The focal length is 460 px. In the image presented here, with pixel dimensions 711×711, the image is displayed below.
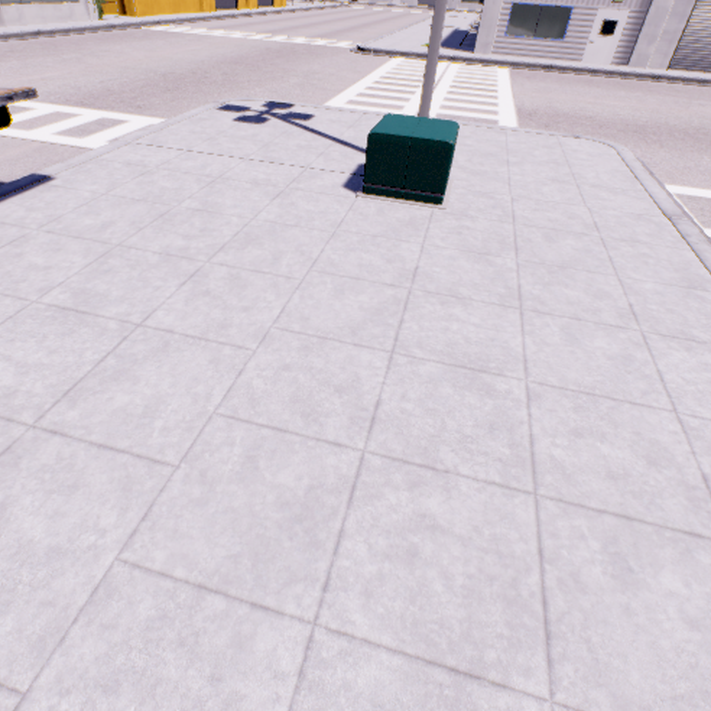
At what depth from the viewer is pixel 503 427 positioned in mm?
3867

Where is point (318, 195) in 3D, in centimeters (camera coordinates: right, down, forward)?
(-63, -266, 757)

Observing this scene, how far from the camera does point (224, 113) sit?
11.4 metres

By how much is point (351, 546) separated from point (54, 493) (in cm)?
203

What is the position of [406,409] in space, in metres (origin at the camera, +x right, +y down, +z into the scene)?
(0.42, 0.45, 3.92)

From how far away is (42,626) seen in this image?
246 cm

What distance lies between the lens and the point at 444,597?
2.77m

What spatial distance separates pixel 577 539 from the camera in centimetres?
315

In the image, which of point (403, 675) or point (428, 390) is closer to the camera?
point (403, 675)

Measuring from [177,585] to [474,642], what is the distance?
66.8 inches

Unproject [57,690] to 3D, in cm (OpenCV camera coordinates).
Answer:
(-147, 163, 225)

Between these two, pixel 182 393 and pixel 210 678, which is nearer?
pixel 210 678

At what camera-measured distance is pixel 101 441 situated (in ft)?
11.2

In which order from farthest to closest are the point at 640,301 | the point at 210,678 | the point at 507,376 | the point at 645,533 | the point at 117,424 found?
the point at 640,301 > the point at 507,376 > the point at 117,424 > the point at 645,533 > the point at 210,678

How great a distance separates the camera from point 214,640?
2.48 m

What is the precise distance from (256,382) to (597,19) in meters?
29.9

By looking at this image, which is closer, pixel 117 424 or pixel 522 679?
pixel 522 679

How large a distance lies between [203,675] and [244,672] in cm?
21

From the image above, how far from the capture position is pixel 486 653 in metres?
2.57

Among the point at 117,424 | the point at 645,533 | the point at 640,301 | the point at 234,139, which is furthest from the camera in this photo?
the point at 234,139

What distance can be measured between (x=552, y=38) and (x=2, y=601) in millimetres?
31683

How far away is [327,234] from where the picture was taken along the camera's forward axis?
6442 mm

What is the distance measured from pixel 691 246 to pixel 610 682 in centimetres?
657
